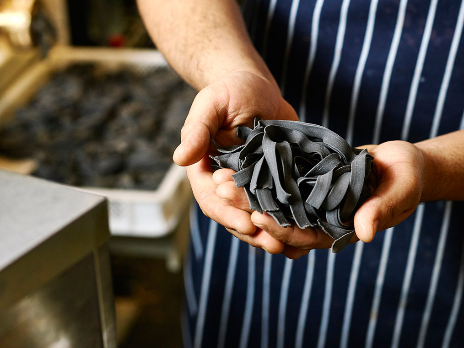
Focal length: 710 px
Range to the pile of black pasta located at column 300, row 175?
Answer:
650 millimetres
Guess the length of the pile of black pasta located at column 300, row 175.
Answer:
135 millimetres
